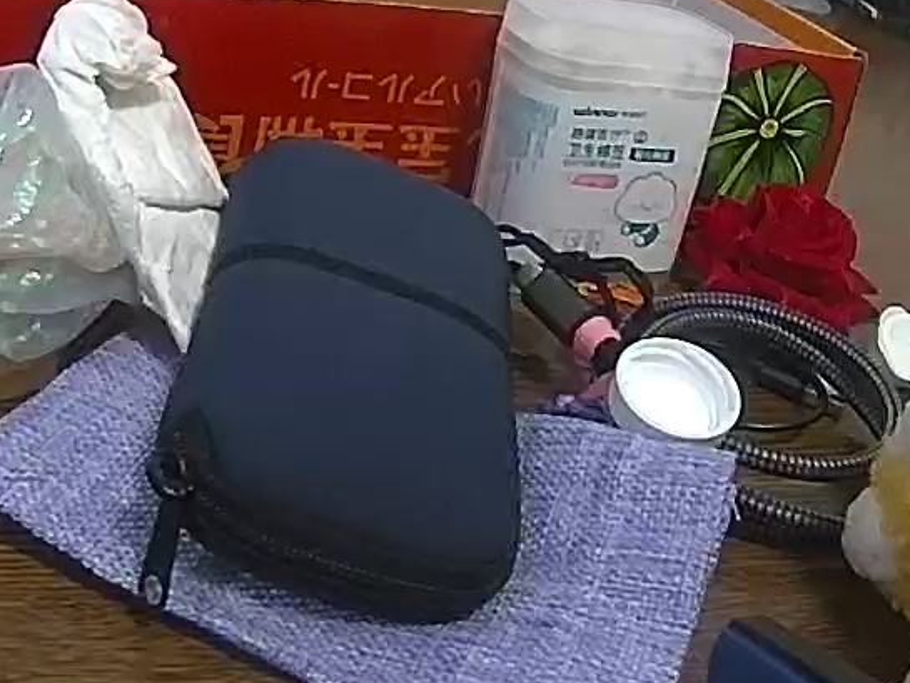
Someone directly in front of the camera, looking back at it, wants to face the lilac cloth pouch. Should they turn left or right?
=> left
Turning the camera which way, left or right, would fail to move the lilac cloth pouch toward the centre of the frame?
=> left
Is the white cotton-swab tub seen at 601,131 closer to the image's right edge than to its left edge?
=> yes
